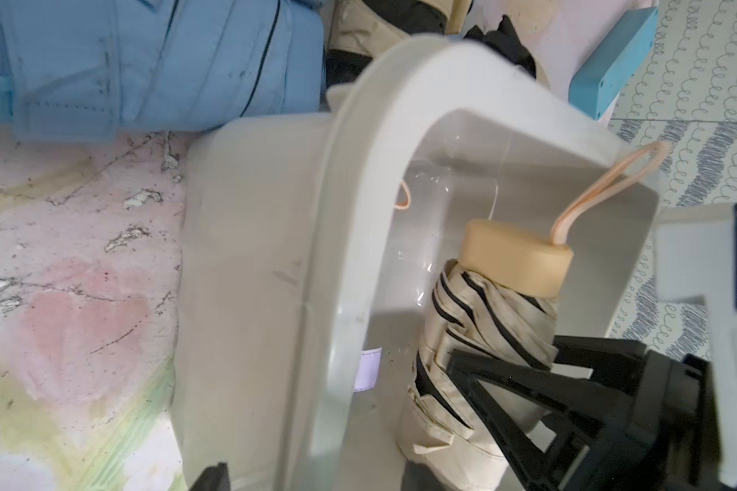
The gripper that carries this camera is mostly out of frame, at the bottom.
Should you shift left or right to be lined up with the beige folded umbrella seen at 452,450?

right

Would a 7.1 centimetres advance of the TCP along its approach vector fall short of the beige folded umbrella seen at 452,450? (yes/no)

Yes.

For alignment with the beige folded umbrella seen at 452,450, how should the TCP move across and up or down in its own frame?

8.5 centimetres to the right; 10.7 centimetres down.

